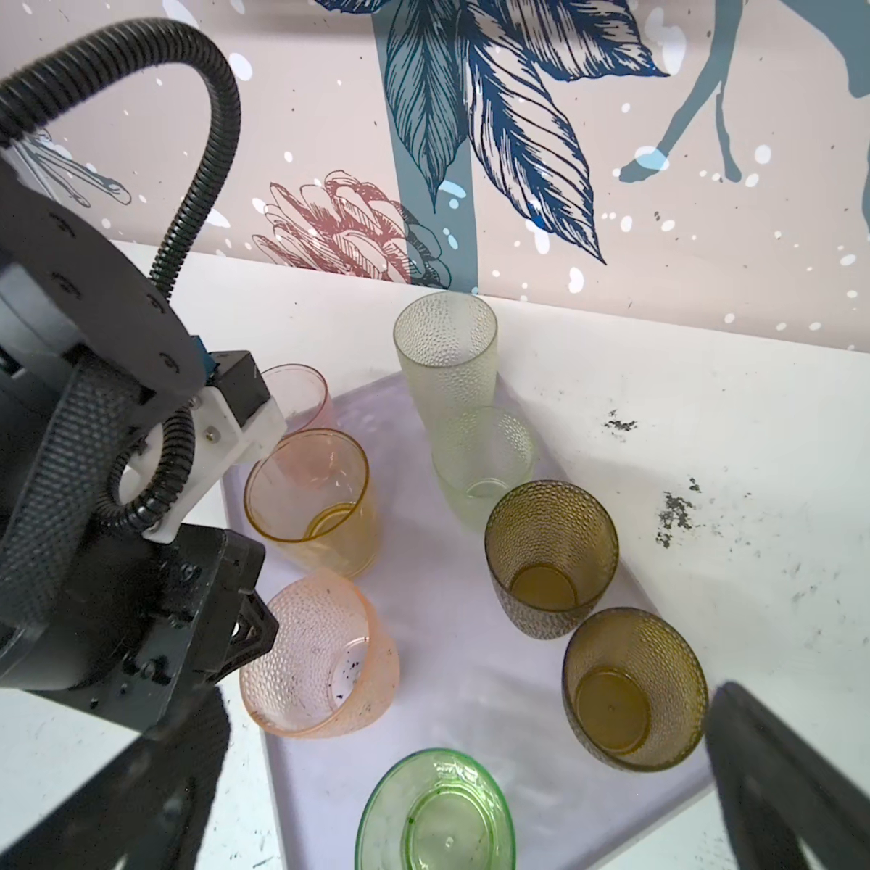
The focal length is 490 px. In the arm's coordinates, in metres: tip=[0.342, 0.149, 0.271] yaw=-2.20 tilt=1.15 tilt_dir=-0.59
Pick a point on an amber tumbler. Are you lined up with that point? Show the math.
Amber tumbler: at (549, 533)
Where the gripper would land, going straight down: (494, 793)
Offset right in the picture ≈ 0.043 m
Offset up in the picture ≈ 0.143 m
Picture right, in the arm's axes = (cos(yaw), sin(yaw)) = (cos(-2.20), sin(-2.20)) = (-0.589, -0.808)
Picture up, in the arm's axes = (-sin(yaw), cos(yaw)) = (0.808, -0.589)
Move = offset right * picture right + offset up * picture up = 0.043 * (-0.589, -0.808) + 0.143 * (0.808, -0.589) = (0.090, -0.119) m
New position = tip + move = (0.342, 0.149) + (0.090, -0.119) = (0.432, 0.030) m
Length of the move = sqrt(0.090^2 + (-0.119)^2) = 0.149 m
Lined up (within 0.02 m)? 0.149 >= 0.02, so no
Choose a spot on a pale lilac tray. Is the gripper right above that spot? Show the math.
Pale lilac tray: at (477, 702)
Where the gripper would land, going straight down: (494, 793)
Offset right in the picture ≈ -0.012 m
Offset up in the picture ≈ 0.053 m
Picture right, in the arm's axes = (cos(yaw), sin(yaw)) = (cos(-2.20), sin(-2.20)) = (-0.589, -0.808)
Picture up, in the arm's axes = (-sin(yaw), cos(yaw)) = (0.808, -0.589)
Move = offset right * picture right + offset up * picture up = -0.012 * (-0.589, -0.808) + 0.053 * (0.808, -0.589) = (0.050, -0.022) m
New position = tip + move = (0.342, 0.149) + (0.050, -0.022) = (0.392, 0.127) m
Length of the move = sqrt(0.050^2 + (-0.022)^2) = 0.055 m
Lined up (within 0.02 m)? 0.055 >= 0.02, so no
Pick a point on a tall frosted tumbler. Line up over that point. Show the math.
Tall frosted tumbler: at (433, 342)
Where the gripper would land, going straight down: (494, 793)
Offset right in the picture ≈ -0.039 m
Offset up in the picture ≈ 0.292 m
Picture right, in the arm's axes = (cos(yaw), sin(yaw)) = (cos(-2.20), sin(-2.20)) = (-0.589, -0.808)
Picture up, in the arm's axes = (-sin(yaw), cos(yaw)) = (0.808, -0.589)
Move = offset right * picture right + offset up * picture up = -0.039 * (-0.589, -0.808) + 0.292 * (0.808, -0.589) = (0.259, -0.140) m
New position = tip + move = (0.342, 0.149) + (0.259, -0.140) = (0.601, 0.009) m
Length of the move = sqrt(0.259^2 + (-0.140)^2) = 0.294 m
Lined up to begin with (within 0.02 m)? 0.294 >= 0.02, so no
